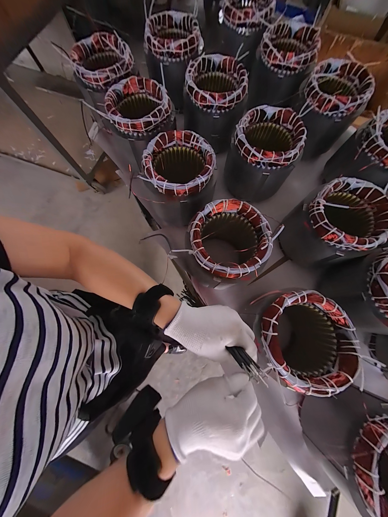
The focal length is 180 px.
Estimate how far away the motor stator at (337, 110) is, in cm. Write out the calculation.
Edge pixels: (366, 68), (301, 160)
Real size ≈ 30.1 cm
Apparent size = √((366 − 301)² + (160 − 68)²) = 113 px
Distance from the camera = focal length × real size ÷ apparent size = 180 × 30.1 ÷ 113 = 47.9 cm
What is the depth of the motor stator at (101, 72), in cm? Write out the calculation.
Edge pixels: (128, 45), (83, 97)
Real size ≈ 16.3 cm
Apparent size = √((128 − 83)² + (97 − 45)²) = 69 px
Distance from the camera = focal length × real size ÷ apparent size = 180 × 16.3 ÷ 69 = 42.5 cm
